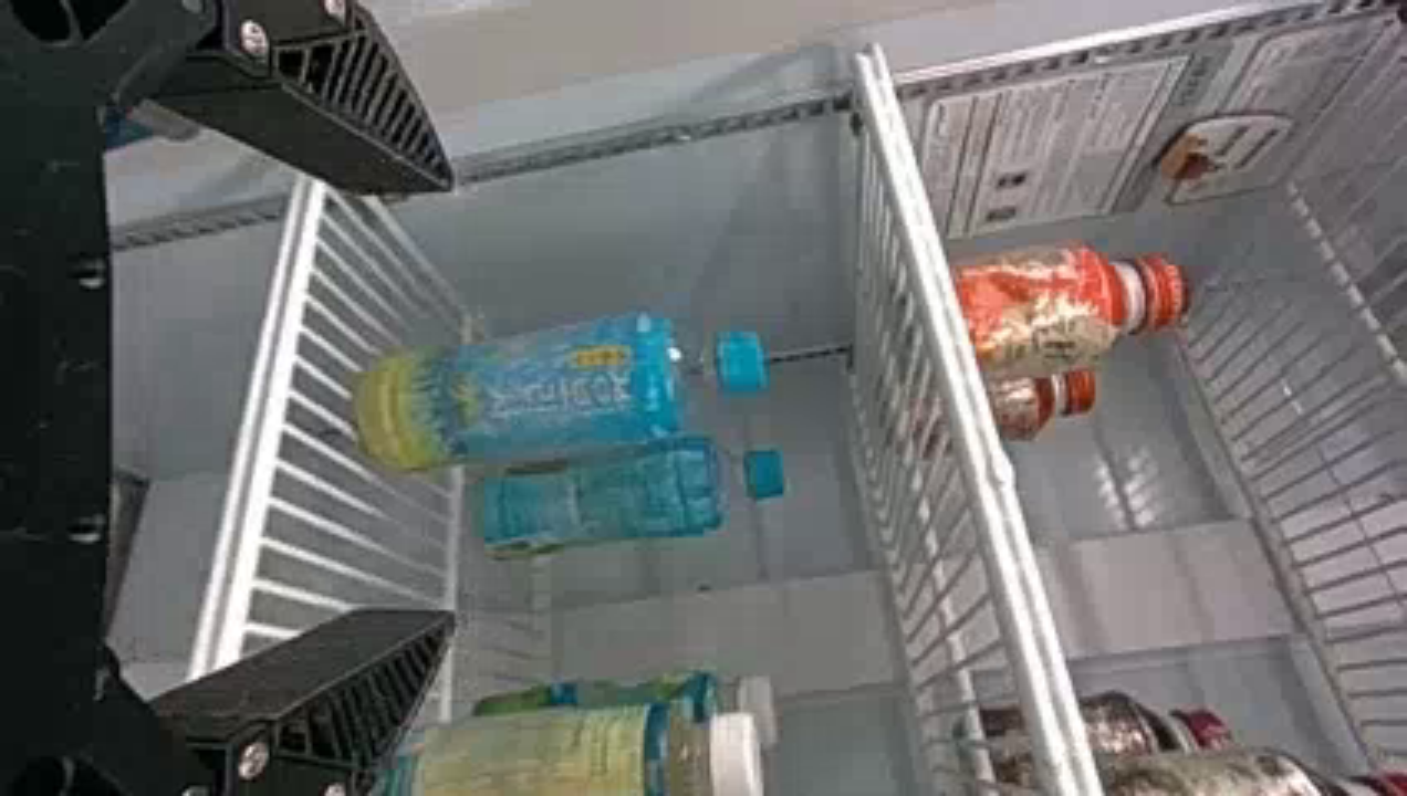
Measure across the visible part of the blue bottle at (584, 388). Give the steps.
Physical span ≈ 20.6 cm
Edges: (358, 427), (764, 358)
Apparent span = √((764 - 358)² + (427 - 358)²) = 412 px
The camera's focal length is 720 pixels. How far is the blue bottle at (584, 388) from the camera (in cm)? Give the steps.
Depth = focal length · physical span / apparent span = 720 · 20.6 / 412 = 36.0 cm
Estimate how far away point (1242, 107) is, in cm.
42.0
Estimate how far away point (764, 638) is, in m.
0.561
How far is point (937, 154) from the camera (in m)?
0.437
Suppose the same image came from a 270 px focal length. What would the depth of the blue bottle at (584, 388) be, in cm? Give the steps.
Depth = focal length · physical span / apparent span = 270 · 20.6 / 412 = 13.5 cm
